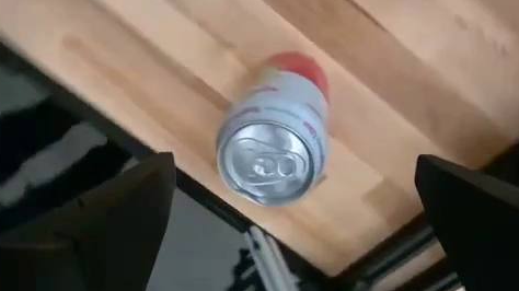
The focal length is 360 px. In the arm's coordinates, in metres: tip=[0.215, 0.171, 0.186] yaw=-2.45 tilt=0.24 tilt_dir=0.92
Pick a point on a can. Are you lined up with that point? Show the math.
Can: at (272, 135)
Where the gripper would land: (340, 35)
Error right in the picture ≈ -0.025 m
Error up in the picture ≈ -0.027 m
Picture right, in the arm's axes = (cos(yaw), sin(yaw)) = (cos(-2.45), sin(-2.45)) = (-0.770, -0.638)
Picture up, in the arm's axes = (-sin(yaw), cos(yaw)) = (0.638, -0.770)
Move = error right × picture right + error up × picture up = -0.025 × (-0.770, -0.638) + (-0.027) × (0.638, -0.770) = (0.002, 0.037) m
New position = tip + move = (0.215, 0.171) + (0.002, 0.037) = (0.217, 0.208) m
Distance to move = √(0.002² + 0.037²) = 0.037 m
Lined up (within 0.02 m)? 0.037 ≥ 0.02, so no
